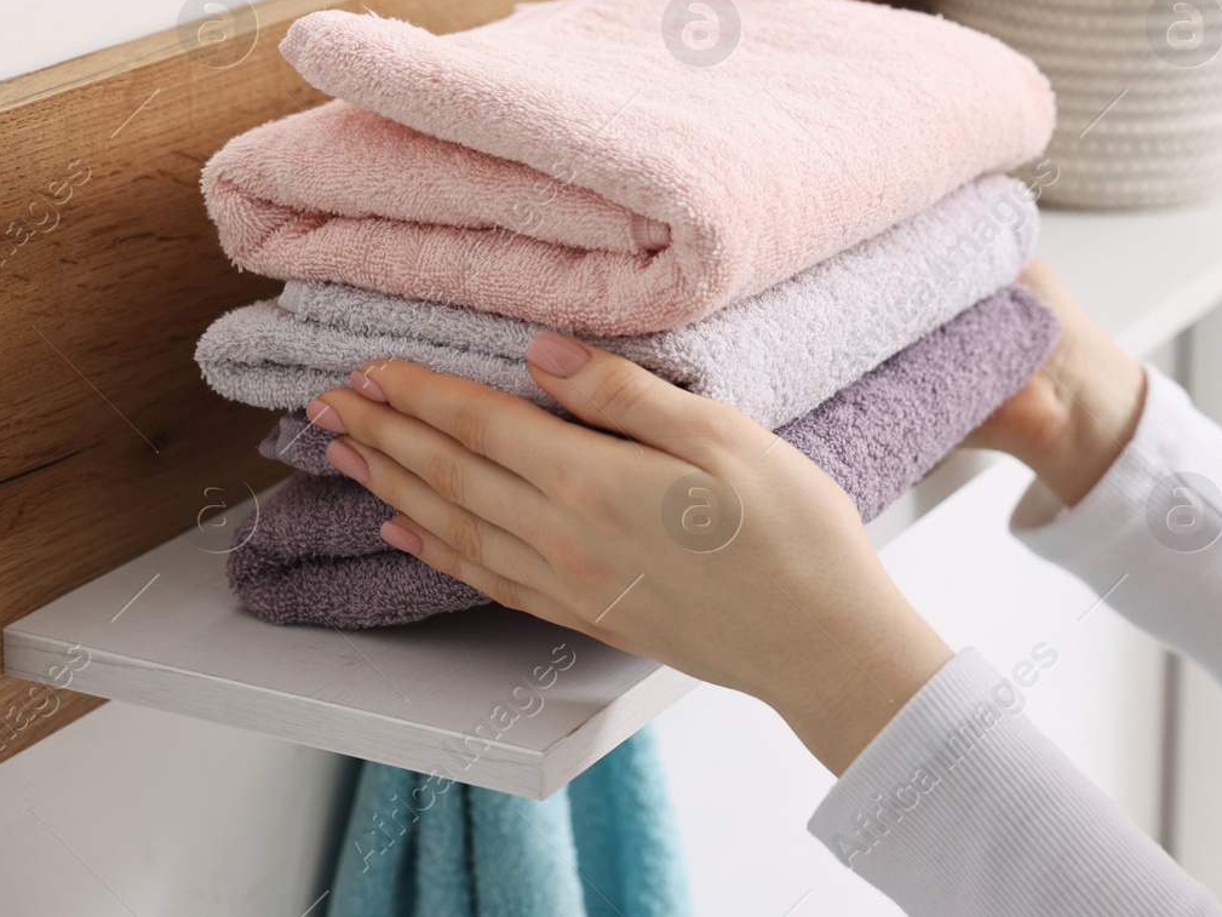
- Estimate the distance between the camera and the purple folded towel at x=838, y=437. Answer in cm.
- Its depth is about 75.5 cm.
